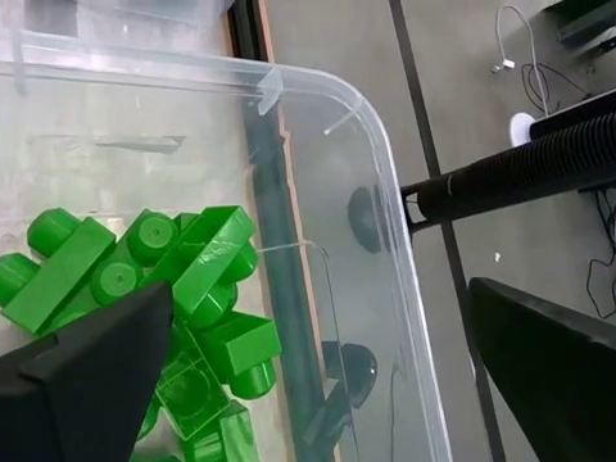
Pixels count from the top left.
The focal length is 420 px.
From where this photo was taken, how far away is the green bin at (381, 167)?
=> approximately 18.3 cm
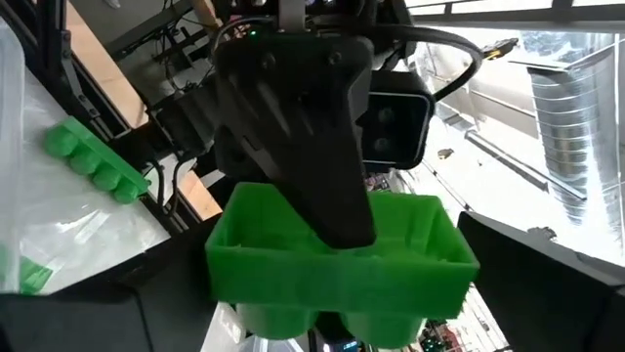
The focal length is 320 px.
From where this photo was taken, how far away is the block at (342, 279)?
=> approximately 7.8 cm
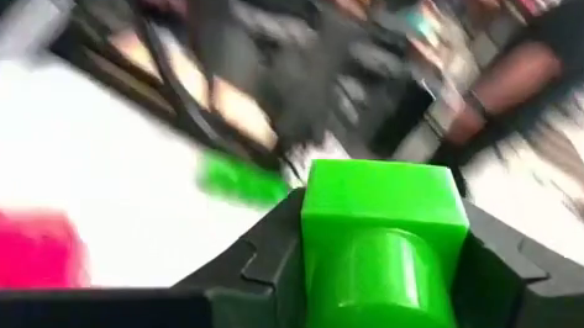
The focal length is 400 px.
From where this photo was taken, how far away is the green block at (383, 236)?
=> approximately 7.6 cm
